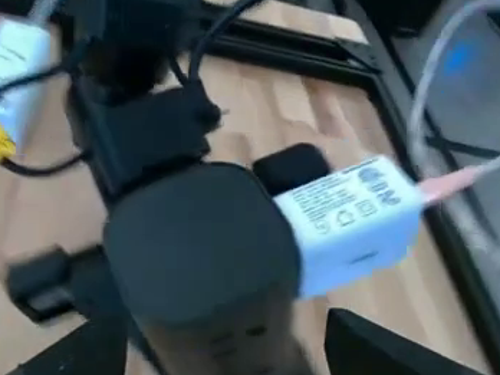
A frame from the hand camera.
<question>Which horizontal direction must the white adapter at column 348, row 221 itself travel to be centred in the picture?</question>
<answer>Left.</answer>
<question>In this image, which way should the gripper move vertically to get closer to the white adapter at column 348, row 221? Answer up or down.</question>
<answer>Up.</answer>
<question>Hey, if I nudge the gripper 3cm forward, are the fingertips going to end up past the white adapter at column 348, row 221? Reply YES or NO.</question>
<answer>NO.</answer>
